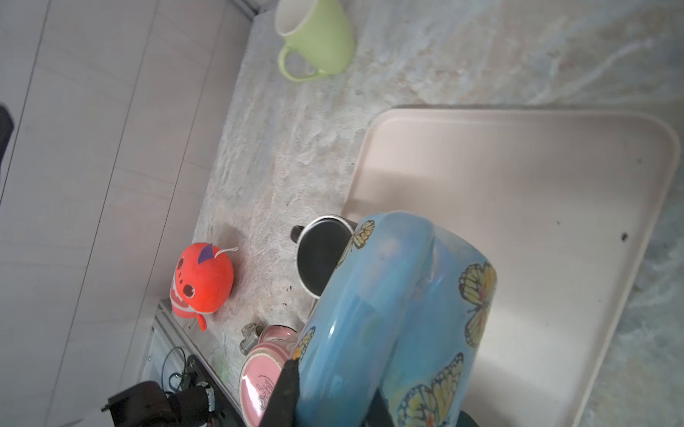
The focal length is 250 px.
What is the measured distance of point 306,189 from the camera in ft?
1.373

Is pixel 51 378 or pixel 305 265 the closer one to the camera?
pixel 305 265

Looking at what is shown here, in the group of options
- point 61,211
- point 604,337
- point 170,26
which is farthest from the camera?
point 170,26

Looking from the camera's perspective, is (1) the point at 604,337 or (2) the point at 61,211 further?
(2) the point at 61,211

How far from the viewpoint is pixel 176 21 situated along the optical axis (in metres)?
0.554

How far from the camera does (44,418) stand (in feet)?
1.624

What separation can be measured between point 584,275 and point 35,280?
2.738 ft

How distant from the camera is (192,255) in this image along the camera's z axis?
0.423 metres

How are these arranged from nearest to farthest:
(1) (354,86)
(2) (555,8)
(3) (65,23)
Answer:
(2) (555,8)
(1) (354,86)
(3) (65,23)

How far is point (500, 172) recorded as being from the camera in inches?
10.57

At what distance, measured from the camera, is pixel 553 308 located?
225mm

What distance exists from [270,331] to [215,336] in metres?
0.230

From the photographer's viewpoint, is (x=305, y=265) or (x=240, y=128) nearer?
(x=305, y=265)

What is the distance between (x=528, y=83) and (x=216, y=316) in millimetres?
584

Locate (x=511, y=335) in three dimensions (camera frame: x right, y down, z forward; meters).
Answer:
(0.154, 0.105, 0.235)

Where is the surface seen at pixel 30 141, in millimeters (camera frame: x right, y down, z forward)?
(-548, -120, 422)

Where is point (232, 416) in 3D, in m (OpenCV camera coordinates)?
(-0.186, 0.322, 0.400)

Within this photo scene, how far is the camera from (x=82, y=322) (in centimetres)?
51.9

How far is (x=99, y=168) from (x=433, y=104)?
63.1cm

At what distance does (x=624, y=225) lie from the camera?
215 mm

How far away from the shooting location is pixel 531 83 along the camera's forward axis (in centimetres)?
27.4

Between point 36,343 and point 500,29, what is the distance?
36.36 inches

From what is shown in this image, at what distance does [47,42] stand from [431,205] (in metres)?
0.670
